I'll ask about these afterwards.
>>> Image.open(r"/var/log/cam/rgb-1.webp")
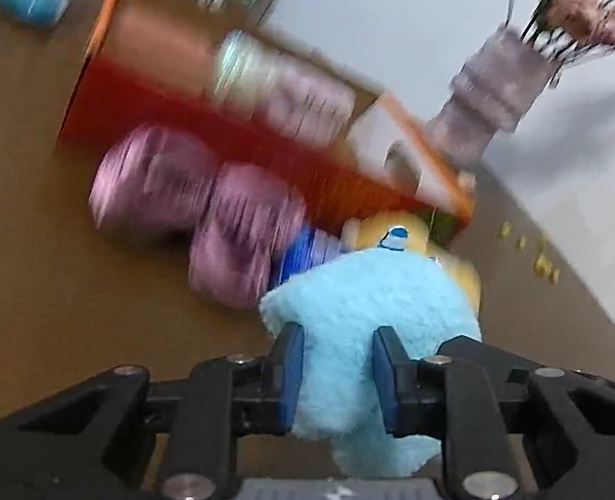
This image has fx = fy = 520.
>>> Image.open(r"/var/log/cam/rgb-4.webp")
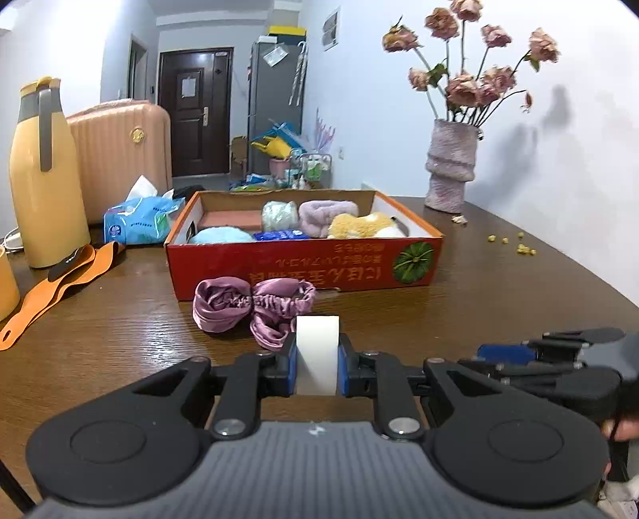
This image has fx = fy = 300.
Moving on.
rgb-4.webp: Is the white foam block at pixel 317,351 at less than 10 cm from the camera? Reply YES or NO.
NO
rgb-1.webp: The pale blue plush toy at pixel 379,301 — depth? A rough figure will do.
Depth: 16 cm.
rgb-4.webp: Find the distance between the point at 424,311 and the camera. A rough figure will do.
About 33 cm from the camera.
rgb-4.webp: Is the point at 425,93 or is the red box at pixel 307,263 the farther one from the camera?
The point at 425,93 lies farther out.
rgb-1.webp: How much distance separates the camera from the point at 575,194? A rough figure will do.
84 cm, roughly.
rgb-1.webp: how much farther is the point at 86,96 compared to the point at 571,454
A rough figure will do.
20 cm more distance.
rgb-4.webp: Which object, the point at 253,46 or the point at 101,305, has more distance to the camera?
The point at 253,46 is the farther one.
